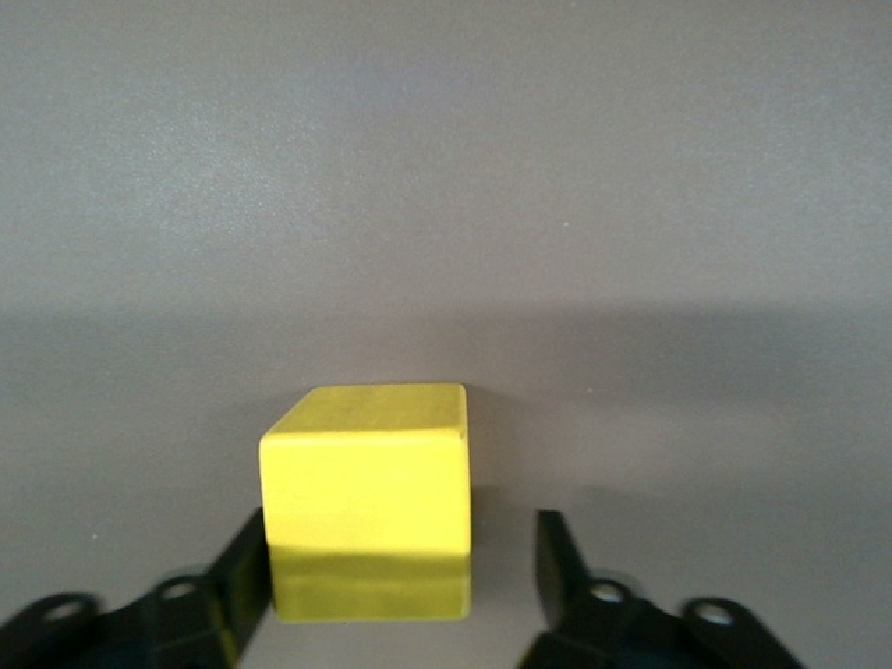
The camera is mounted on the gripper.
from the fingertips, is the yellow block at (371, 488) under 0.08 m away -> yes
